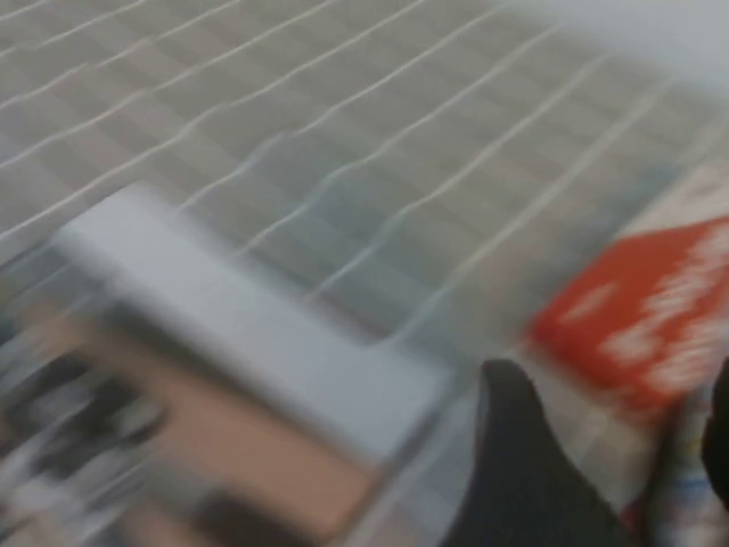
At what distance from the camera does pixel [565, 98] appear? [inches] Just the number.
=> 18.5
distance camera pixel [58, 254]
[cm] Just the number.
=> 35.1
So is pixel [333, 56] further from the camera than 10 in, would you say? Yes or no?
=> Yes.
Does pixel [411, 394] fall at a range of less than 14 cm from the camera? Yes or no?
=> No.
